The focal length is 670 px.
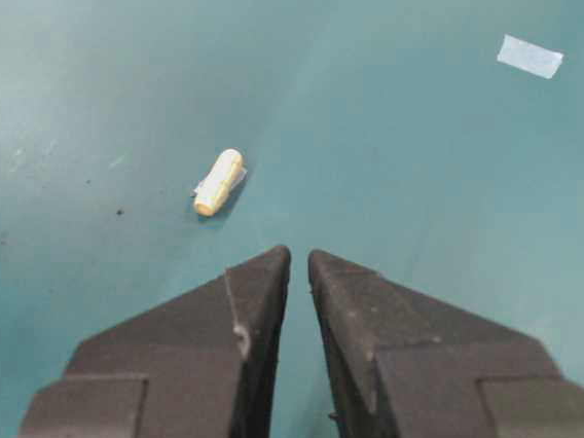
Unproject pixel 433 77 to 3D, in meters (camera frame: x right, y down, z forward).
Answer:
(0.061, -0.061, 0.292)

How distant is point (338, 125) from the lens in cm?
26.2

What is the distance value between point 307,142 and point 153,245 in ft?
0.241

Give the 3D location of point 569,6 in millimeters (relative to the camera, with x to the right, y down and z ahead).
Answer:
(142, -109, 345)

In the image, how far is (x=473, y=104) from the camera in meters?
0.287

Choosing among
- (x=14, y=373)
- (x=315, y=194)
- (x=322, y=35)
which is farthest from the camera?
(x=322, y=35)

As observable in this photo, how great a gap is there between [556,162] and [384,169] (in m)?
0.078

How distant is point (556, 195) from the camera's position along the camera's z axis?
26.6 centimetres

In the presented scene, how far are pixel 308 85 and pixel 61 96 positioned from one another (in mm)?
95

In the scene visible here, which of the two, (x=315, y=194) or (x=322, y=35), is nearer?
(x=315, y=194)

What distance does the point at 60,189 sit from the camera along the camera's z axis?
0.221 m

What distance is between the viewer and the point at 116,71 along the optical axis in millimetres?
256

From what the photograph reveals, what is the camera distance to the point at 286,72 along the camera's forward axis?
10.71 inches

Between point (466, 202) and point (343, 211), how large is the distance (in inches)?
1.96

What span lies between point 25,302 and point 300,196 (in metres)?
0.098

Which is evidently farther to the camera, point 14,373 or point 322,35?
point 322,35

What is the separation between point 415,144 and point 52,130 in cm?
13.6

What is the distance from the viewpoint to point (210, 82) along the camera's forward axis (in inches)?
10.23

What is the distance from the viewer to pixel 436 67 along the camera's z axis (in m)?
0.297

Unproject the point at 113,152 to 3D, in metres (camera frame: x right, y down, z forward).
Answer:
(-0.062, -0.023, 0.234)

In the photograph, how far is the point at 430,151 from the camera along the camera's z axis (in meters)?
0.265

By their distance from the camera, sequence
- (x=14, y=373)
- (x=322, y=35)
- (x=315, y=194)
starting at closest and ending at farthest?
(x=14, y=373), (x=315, y=194), (x=322, y=35)
